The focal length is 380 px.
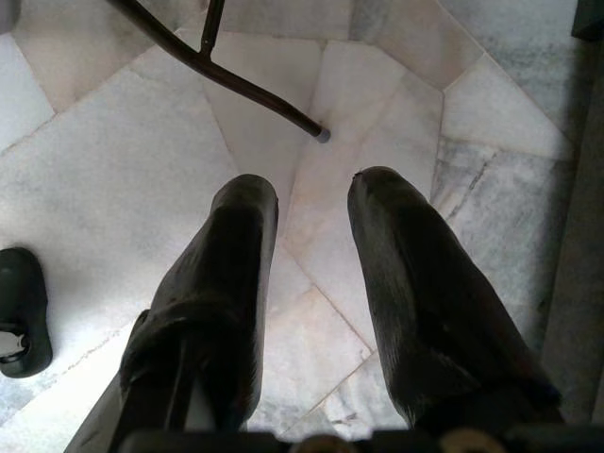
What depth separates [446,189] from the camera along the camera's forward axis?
68.3 centimetres

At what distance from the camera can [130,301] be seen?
0.61 meters

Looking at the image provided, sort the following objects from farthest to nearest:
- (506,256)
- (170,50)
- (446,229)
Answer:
(506,256)
(170,50)
(446,229)

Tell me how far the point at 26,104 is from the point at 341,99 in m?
0.50

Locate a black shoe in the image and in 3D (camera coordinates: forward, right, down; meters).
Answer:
(19, 312), at (0.546, -0.406, 0.134)

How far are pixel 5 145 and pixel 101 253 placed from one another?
21.7 centimetres

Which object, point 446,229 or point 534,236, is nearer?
point 446,229

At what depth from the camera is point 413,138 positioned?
0.67 m

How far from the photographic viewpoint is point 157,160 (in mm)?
615

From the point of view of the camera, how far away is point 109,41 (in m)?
0.60

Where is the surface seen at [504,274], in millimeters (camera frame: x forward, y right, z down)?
(701, 382, 100)

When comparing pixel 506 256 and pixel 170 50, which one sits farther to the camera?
pixel 506 256

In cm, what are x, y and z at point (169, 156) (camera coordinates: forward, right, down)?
(61.8, -21.3, -10.5)

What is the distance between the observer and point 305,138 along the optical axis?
65.0 cm

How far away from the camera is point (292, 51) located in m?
0.65

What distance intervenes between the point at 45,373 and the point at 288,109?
0.56 metres

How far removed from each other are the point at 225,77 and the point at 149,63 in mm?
204

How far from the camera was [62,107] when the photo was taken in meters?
0.59
